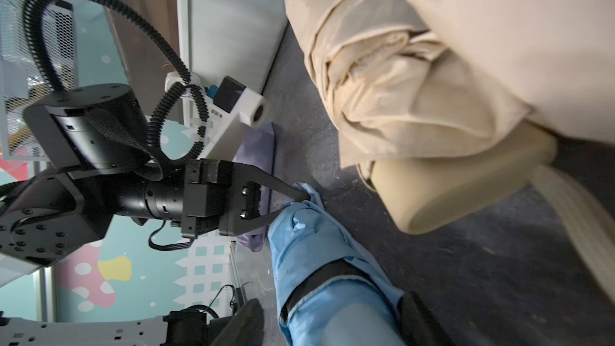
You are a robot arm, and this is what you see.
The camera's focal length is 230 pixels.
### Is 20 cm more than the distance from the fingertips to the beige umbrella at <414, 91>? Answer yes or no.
yes

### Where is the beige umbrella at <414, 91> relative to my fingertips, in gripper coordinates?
right: 2.5 cm, then up: 8.0 cm, then forward: 1.1 cm

